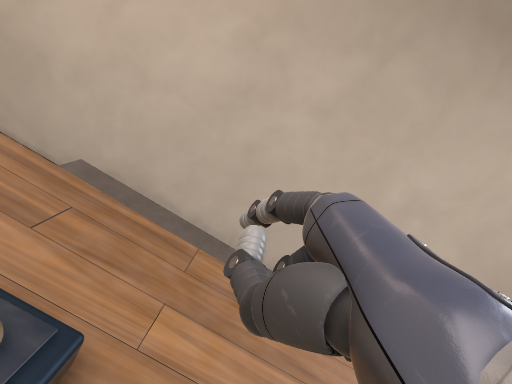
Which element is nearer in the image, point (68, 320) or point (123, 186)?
point (68, 320)

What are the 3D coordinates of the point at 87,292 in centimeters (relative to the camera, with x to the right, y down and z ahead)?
(-22.8, 13.6, 41.9)

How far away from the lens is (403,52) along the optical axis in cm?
150.6

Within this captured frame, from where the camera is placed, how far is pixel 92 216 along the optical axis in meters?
0.55

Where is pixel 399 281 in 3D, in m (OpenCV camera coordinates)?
(0.037, 0.023, 0.079)

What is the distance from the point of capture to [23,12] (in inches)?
65.22

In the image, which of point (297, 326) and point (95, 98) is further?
point (95, 98)

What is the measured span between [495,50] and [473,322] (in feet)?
6.23

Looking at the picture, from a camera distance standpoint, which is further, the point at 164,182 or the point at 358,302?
the point at 164,182

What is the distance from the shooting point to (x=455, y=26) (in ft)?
4.76

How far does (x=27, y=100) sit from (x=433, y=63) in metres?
2.22

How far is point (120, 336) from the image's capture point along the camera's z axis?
39.1 cm

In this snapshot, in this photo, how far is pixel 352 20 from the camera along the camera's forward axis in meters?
1.49

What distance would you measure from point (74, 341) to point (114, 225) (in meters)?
0.28

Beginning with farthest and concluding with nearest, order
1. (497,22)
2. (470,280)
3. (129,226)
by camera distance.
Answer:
(497,22) > (129,226) > (470,280)

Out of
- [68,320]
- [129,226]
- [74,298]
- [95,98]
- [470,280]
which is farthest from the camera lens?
[95,98]

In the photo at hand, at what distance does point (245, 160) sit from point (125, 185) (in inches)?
27.58

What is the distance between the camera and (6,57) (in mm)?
1740

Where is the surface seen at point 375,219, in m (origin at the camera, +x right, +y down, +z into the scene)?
(0.043, 0.010, 0.112)

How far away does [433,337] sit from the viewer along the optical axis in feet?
0.22

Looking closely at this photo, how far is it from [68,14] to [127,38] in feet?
1.10

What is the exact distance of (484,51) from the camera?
1466mm

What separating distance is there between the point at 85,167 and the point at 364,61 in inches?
62.04
